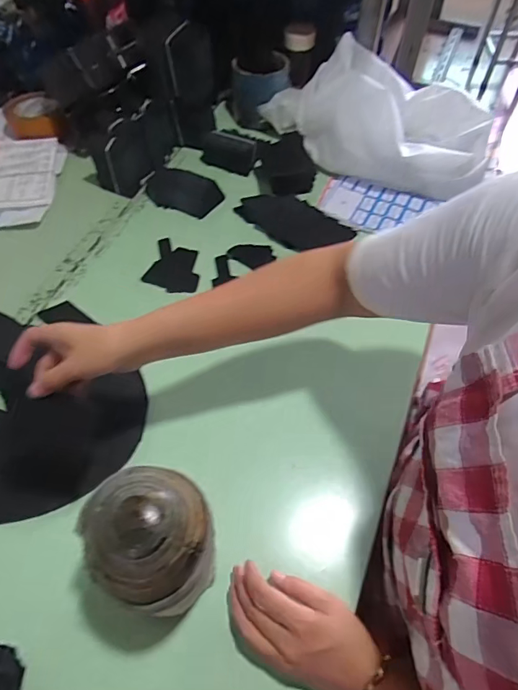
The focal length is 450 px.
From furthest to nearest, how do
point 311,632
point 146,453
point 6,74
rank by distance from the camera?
point 6,74 → point 146,453 → point 311,632

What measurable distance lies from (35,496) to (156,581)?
245mm

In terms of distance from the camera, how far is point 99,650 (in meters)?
0.446

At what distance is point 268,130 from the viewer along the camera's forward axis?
34.96 inches

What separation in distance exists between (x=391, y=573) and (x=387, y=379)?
24.0 centimetres

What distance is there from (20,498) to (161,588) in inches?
10.05

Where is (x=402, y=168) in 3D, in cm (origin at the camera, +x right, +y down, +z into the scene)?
(23.2, -28.5, 73.1)

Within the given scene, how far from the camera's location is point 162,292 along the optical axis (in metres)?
0.673

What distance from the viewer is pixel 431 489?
12.58 inches

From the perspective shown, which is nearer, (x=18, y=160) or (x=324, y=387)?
(x=324, y=387)

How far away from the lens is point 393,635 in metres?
0.440

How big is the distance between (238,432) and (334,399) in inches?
5.23

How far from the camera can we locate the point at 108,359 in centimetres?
42.9

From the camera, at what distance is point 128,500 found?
344mm

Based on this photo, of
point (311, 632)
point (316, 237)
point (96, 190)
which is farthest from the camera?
point (96, 190)

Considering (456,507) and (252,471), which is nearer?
(456,507)

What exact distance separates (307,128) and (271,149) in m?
0.085

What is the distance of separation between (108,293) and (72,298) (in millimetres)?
55

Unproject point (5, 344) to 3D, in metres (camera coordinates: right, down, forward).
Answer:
(-0.339, -0.001, 0.606)

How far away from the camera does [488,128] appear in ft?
2.459

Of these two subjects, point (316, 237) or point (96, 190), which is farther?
point (96, 190)

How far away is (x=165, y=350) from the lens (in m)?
0.444

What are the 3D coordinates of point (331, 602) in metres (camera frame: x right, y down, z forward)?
(0.069, 0.243, 0.427)
